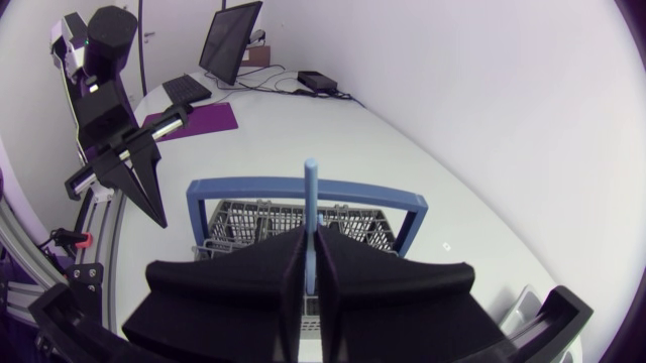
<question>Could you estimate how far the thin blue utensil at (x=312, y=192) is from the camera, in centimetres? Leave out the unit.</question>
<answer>9.0</answer>
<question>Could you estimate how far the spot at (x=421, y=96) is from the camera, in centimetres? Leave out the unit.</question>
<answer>70.5</answer>
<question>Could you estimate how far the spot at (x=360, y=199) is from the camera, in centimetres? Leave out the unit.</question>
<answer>17.4</answer>
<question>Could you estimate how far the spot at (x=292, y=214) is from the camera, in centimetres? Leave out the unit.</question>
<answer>28.9</answer>
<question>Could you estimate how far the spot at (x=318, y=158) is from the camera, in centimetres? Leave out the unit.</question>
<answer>60.5</answer>
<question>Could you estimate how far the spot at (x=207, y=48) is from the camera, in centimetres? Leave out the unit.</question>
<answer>114.1</answer>
